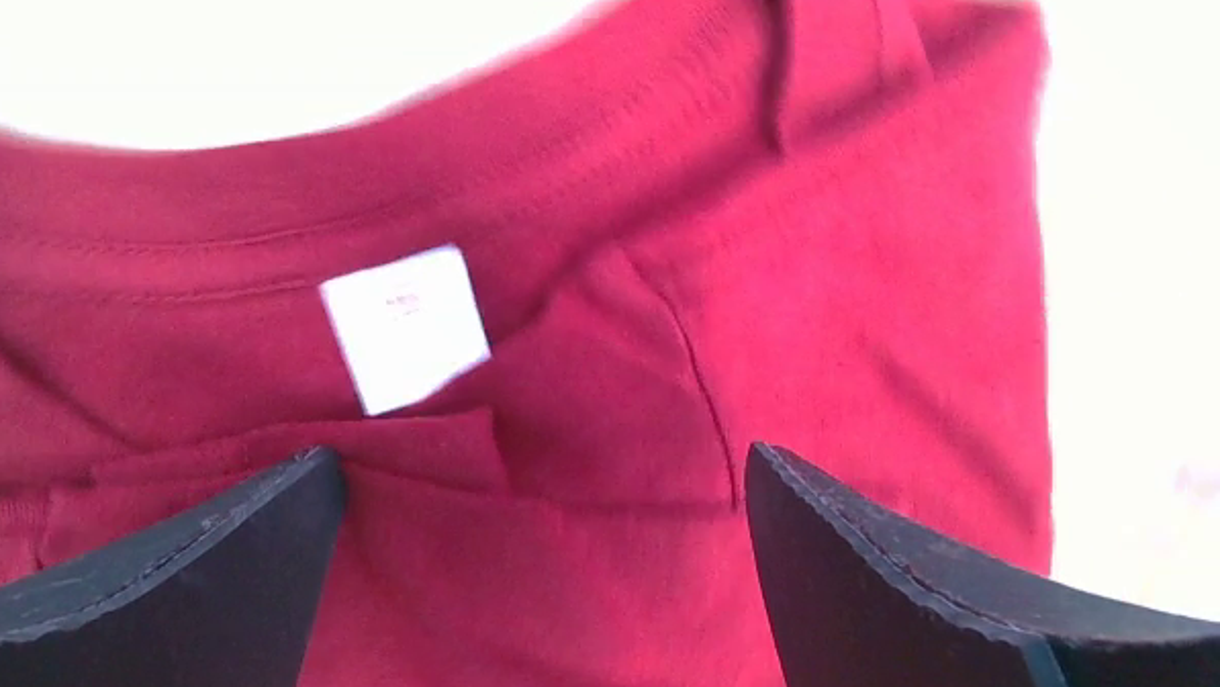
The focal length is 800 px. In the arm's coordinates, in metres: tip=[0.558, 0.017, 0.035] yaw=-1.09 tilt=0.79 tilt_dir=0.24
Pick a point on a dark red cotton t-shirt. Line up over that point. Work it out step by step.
Dark red cotton t-shirt: pixel (736, 209)
Spot straight below the gripper: (531, 450)
Error right in the image ≈ 0.039 m
Error up in the image ≈ 0.047 m
Image right, in the arm's axes = (cos(yaw), sin(yaw)) = (cos(-1.09), sin(-1.09)) = (0.462, -0.887)
Image up, in the arm's axes = (-sin(yaw), cos(yaw)) = (0.887, 0.462)
Move = error right × image right + error up × image up = 0.039 × (0.462, -0.887) + 0.047 × (0.887, 0.462) = (0.060, -0.013) m
Target = tip + move = (0.558, 0.017) + (0.060, -0.013) = (0.618, 0.004) m
Length of the move = √(0.060² + (-0.013)²) = 0.061 m
Lined up already (within 0.02 m)? 0.061 ≥ 0.02, so no
